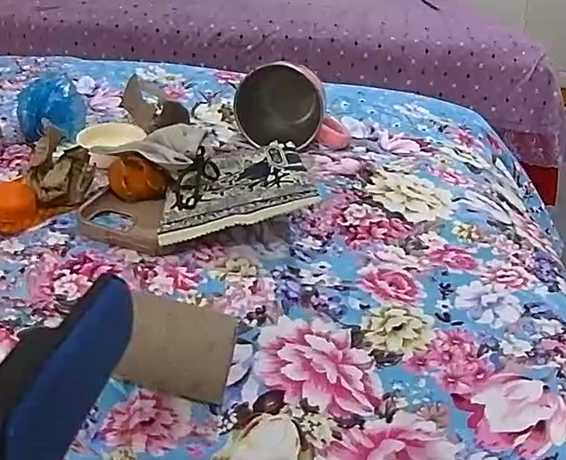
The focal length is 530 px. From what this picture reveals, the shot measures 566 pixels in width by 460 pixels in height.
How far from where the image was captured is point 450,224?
1.167ft

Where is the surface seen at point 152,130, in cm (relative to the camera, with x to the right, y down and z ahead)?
(-10.9, -7.9, 42.8)

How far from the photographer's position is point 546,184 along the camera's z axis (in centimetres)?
113.8

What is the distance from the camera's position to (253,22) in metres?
1.09

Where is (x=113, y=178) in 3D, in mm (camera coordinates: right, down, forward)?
(-116, -31, 353)

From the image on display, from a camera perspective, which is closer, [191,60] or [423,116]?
[423,116]

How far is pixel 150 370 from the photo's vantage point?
21.9 centimetres

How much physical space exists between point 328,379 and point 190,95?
37.9 centimetres

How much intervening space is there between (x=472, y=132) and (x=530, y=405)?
1.172 ft

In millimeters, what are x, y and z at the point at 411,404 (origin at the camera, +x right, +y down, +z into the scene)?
(56, 82, 231)

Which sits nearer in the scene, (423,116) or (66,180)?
(66,180)

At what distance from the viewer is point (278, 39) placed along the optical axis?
1075 millimetres

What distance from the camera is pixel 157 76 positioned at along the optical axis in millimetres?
569

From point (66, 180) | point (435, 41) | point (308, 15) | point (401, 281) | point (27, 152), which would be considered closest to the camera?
point (401, 281)

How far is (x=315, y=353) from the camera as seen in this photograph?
257mm

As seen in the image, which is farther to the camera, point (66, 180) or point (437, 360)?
point (66, 180)

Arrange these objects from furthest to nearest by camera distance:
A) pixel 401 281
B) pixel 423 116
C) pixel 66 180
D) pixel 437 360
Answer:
1. pixel 423 116
2. pixel 66 180
3. pixel 401 281
4. pixel 437 360

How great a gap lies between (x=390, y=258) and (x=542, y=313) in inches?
3.89

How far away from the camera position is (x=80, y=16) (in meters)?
1.11

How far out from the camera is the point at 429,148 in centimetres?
46.2

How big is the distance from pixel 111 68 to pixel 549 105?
928 mm

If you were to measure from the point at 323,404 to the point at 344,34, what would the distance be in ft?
3.21

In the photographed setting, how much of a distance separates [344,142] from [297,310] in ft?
0.73
